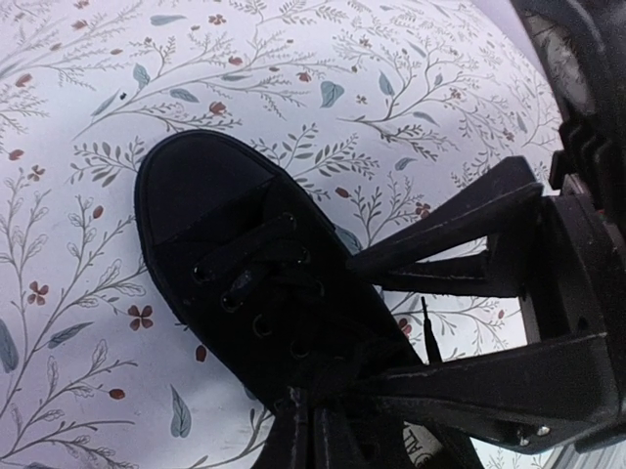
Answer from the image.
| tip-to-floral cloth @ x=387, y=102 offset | Right: 0.06 meters / up: 0.07 meters / forward: 0.22 meters |
